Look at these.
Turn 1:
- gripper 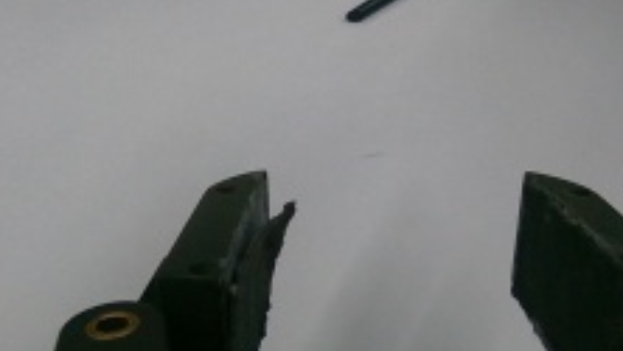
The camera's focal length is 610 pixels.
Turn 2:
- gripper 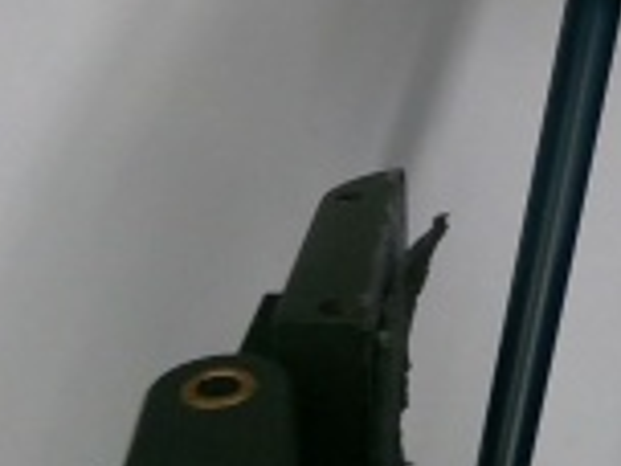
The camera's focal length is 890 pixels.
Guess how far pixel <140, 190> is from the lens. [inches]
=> Approximately 9 inches
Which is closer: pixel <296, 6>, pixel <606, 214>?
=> Pixel <606, 214>
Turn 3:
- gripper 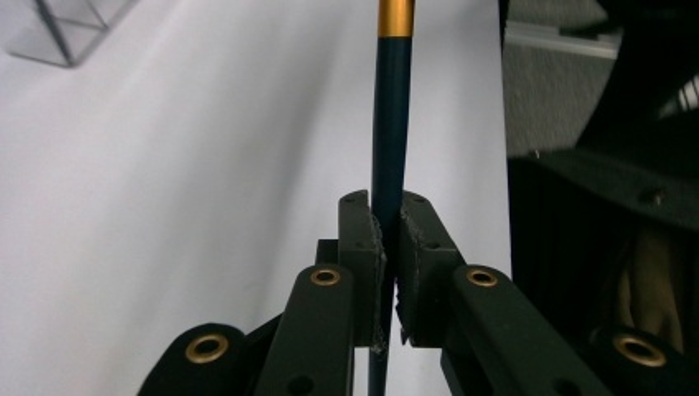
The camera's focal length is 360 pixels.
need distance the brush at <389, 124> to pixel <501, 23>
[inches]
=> Approximately 11 inches
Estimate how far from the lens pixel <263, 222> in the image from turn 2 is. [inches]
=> Approximately 9 inches
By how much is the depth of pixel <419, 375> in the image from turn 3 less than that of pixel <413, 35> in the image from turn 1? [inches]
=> 3 inches
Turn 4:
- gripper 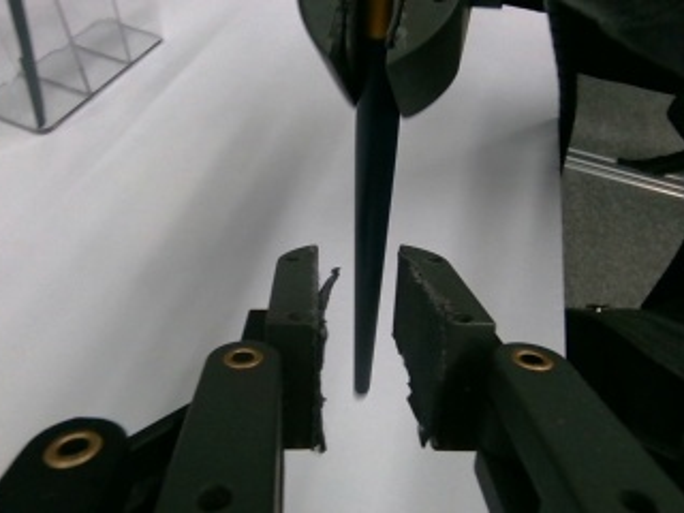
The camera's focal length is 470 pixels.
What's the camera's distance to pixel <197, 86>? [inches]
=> Approximately 12 inches
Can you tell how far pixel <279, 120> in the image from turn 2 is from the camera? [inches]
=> Approximately 9 inches
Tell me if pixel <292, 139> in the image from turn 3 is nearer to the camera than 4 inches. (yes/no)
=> No
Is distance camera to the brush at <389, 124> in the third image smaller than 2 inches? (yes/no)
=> No
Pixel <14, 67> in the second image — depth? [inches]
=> Approximately 10 inches
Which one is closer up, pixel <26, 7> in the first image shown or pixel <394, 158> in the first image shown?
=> Pixel <394, 158> in the first image shown
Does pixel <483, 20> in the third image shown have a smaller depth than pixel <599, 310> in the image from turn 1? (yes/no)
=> No
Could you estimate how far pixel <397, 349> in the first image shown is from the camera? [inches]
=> Approximately 7 inches
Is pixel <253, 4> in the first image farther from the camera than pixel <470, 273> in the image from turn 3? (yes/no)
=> Yes
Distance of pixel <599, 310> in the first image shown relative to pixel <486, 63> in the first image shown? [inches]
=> Approximately 7 inches
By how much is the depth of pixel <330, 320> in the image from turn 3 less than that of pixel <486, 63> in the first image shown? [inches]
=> 7 inches
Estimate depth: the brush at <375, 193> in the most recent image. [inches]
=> Approximately 4 inches
